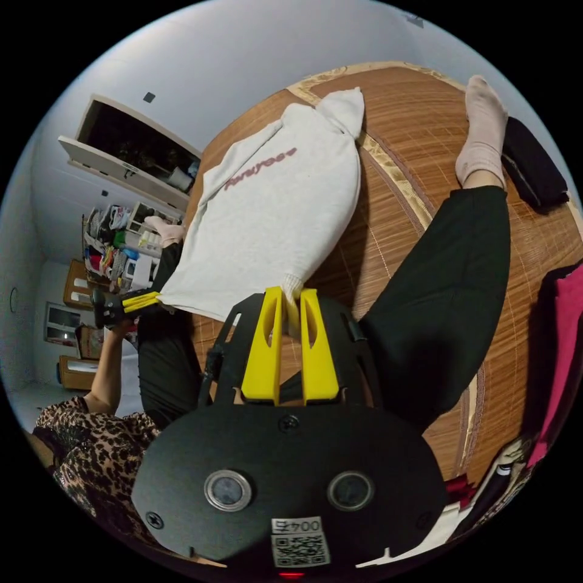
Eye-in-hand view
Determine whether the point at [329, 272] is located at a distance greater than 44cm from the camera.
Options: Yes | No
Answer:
No
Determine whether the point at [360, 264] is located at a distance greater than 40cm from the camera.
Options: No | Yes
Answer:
No
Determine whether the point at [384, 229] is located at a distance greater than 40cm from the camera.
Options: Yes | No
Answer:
No
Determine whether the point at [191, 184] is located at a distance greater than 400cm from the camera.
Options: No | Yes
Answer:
No
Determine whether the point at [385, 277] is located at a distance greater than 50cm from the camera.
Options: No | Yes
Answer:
No
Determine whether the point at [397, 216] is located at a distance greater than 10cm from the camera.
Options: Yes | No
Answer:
Yes
